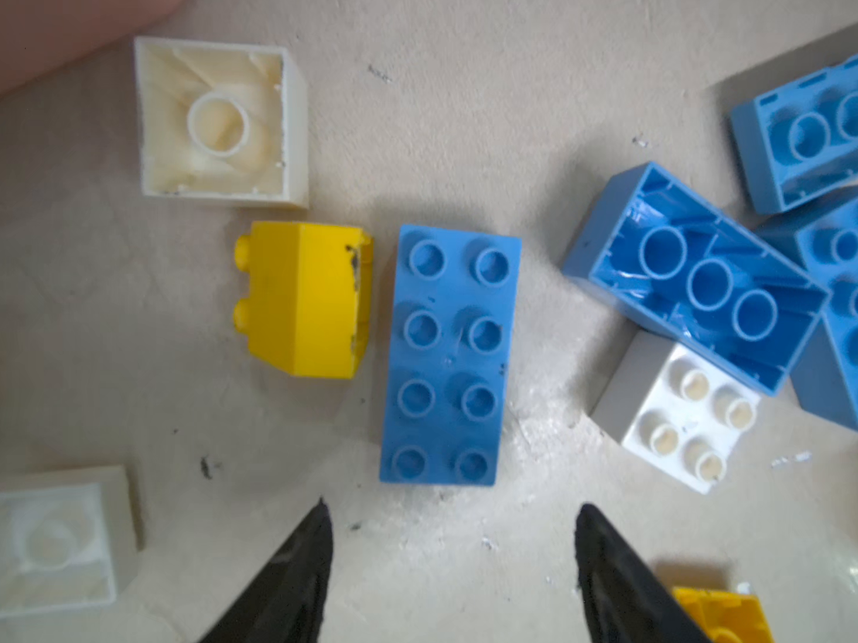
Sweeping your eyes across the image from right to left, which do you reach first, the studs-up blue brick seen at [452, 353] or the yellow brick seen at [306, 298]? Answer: the studs-up blue brick
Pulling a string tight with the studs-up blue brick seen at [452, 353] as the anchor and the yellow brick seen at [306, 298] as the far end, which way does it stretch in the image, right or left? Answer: left
